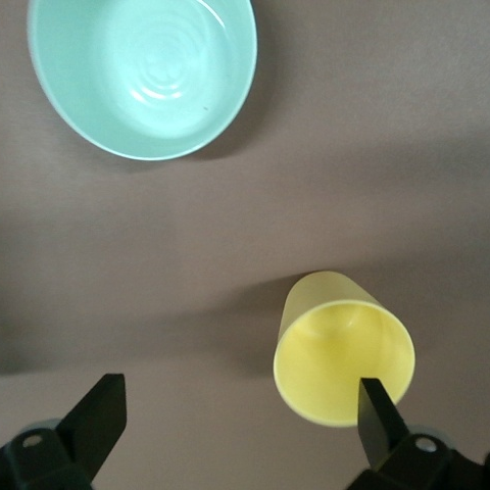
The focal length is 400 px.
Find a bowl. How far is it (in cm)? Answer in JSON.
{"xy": [141, 70], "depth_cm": 25.1}
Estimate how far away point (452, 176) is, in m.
0.27
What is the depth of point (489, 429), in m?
0.32
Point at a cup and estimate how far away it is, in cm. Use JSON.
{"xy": [343, 360], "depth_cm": 26.5}
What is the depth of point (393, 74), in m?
0.25
